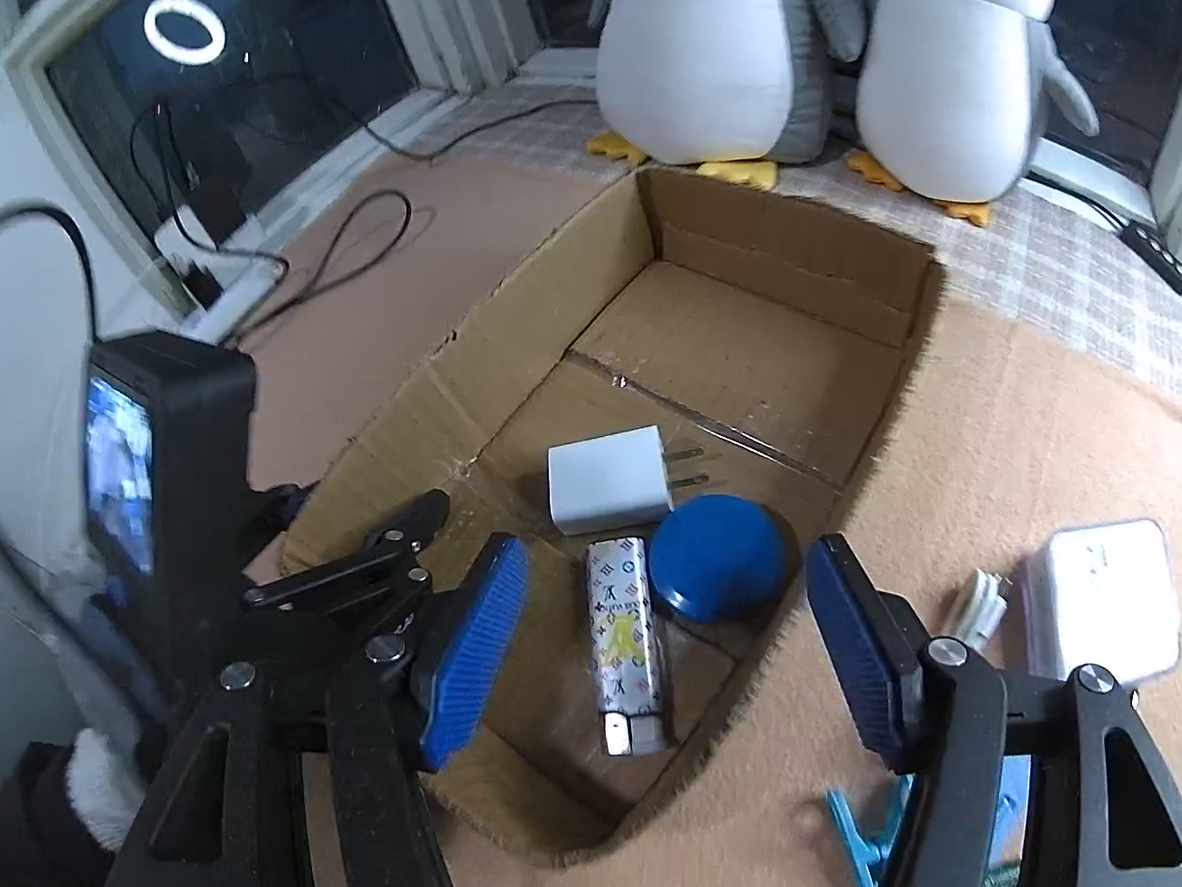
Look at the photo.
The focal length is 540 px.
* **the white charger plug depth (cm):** 21.0
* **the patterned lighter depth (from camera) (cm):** 18.2
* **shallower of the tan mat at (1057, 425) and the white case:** white case
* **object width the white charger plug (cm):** 4.8
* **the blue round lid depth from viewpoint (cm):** 19.4
